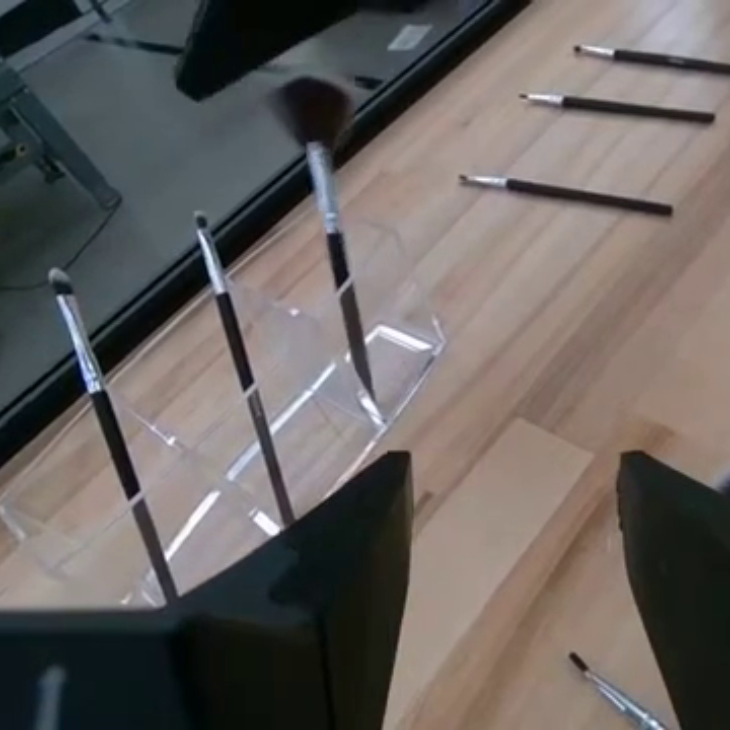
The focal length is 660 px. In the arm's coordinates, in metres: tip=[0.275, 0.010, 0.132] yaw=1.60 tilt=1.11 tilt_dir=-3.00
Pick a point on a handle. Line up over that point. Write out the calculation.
Handle: at (536, 189)
Where the gripper would land: (593, 725)
Error right in the image ~ 0.008 m (measured parallel to the ground, though from here the point appears left of the landing spot)
Error up in the image ~ 0.288 m
Image right, in the arm's axes = (cos(yaw), sin(yaw)) = (cos(1.60), sin(1.60)) = (-0.029, 1.000)
Image up, in the arm's axes = (-sin(yaw), cos(yaw)) = (-1.000, -0.029)
Move = error right * image right + error up * image up = 0.008 * (-0.029, 1.000) + 0.288 * (-1.000, -0.029) = (-0.288, 0.000) m
Goal = tip + move = (0.275, 0.010) + (-0.288, 0.000) = (-0.013, 0.010) m
Length of the move = sqrt((-0.288)**2 + 0.000**2) = 0.288 m
Already lined up (within 0.02 m)? 0.288 >= 0.02, so no
